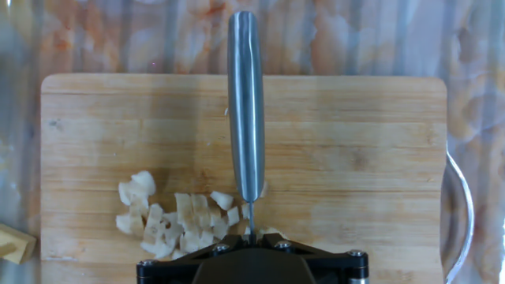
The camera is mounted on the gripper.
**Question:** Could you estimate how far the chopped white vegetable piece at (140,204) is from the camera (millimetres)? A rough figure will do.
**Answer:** 281

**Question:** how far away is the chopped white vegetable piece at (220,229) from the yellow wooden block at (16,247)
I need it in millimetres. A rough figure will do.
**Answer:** 181

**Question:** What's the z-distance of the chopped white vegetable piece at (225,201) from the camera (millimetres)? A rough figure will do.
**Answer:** 291

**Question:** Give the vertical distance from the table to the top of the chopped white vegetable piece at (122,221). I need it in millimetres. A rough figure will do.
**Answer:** 28

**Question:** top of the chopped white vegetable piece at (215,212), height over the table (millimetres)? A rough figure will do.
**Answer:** 29

